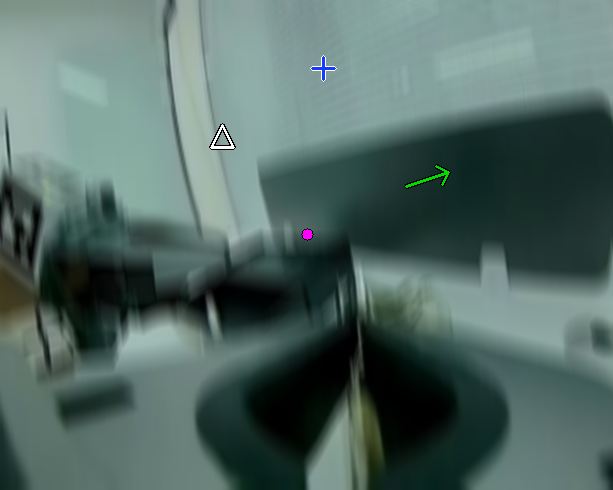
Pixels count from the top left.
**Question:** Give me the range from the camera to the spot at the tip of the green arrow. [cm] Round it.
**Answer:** 31 cm

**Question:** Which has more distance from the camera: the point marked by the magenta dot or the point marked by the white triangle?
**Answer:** the point marked by the white triangle

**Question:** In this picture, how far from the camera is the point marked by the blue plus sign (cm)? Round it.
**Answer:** 46 cm

